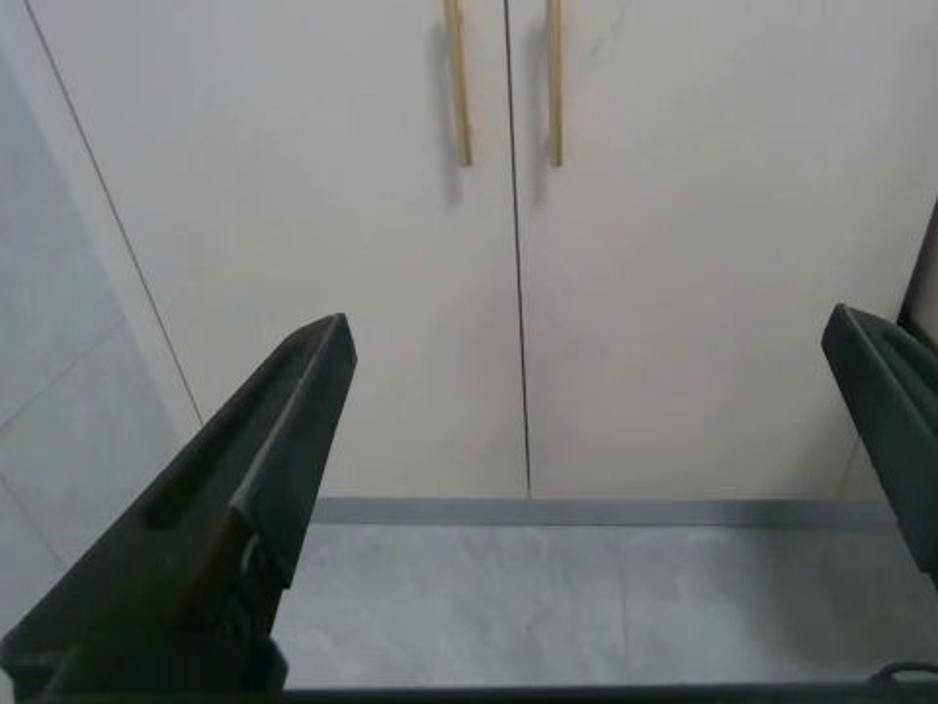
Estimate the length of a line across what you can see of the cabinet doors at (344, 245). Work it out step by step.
Real size: about 39.4 cm
Opposite edges: (133, 255), (514, 237)
Size in pixels = sqrt((514 - 133)^2 + (255 - 237)^2) = 381 px
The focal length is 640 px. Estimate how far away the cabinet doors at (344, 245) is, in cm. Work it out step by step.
Distance from the camera = focal length * real size / size in pixels = 640 * 39.4 / 381 = 66.2 cm
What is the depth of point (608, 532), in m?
0.956
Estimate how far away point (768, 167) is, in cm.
59.8
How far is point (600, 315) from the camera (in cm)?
69.8
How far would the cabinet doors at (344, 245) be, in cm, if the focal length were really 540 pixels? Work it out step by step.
Distance from the camera = focal length * real size / size in pixels = 540 * 39.4 / 381 = 55.8 cm
